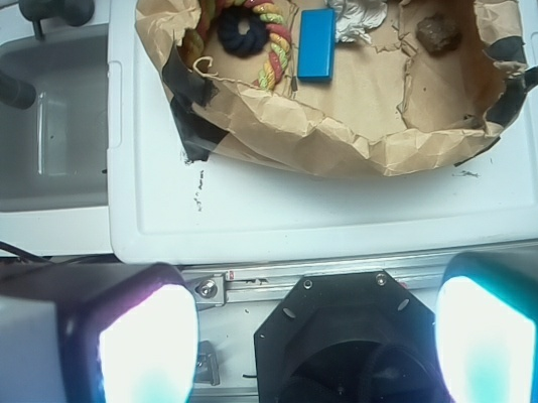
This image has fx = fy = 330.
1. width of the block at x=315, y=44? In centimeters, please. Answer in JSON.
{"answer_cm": 3.0}
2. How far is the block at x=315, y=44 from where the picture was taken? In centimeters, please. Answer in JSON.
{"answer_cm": 29.0}
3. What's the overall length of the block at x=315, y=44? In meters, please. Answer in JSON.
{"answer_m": 0.065}
